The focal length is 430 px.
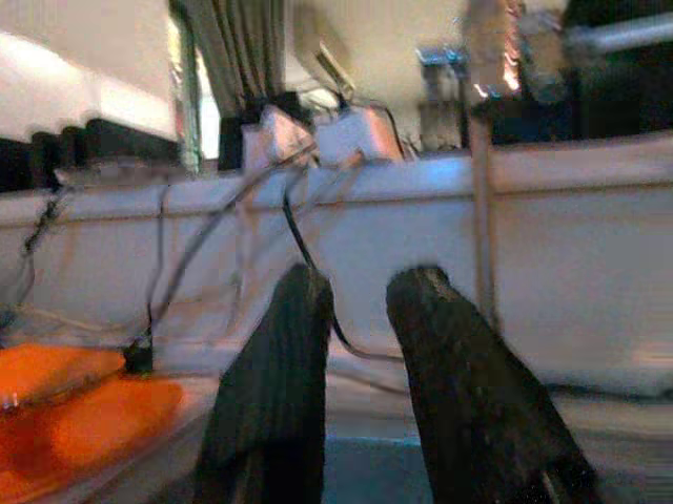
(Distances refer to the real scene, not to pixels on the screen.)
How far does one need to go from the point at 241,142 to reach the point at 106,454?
1.247 feet

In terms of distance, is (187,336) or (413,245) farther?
(187,336)

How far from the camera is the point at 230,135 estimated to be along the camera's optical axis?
0.555m

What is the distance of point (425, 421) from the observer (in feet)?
0.237

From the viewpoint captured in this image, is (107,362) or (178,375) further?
(178,375)

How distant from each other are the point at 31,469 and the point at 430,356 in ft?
1.254

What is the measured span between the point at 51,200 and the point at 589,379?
0.667 meters

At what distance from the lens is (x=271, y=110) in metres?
0.478

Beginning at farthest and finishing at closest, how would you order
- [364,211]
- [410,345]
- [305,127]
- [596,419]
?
[305,127] > [364,211] > [596,419] > [410,345]

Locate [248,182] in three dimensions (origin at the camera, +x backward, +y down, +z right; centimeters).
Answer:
(-45.4, -7.0, -9.2)

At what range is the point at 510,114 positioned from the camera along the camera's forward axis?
0.193 m

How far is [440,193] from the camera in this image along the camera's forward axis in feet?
1.338

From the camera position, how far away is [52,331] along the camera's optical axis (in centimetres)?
58.7

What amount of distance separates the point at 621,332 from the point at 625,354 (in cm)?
2.1

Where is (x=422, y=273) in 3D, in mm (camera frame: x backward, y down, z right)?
(-93, 6, 20)

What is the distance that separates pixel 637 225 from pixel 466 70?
0.955 feet

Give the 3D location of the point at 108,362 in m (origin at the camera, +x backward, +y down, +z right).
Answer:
(-0.398, 0.111, -0.214)

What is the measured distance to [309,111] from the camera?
52.4 centimetres

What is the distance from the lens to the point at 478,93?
18.6 centimetres

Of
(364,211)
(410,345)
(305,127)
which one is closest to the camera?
(410,345)

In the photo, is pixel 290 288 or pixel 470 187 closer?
pixel 290 288

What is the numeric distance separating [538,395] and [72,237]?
0.640 meters

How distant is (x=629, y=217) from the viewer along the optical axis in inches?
14.86
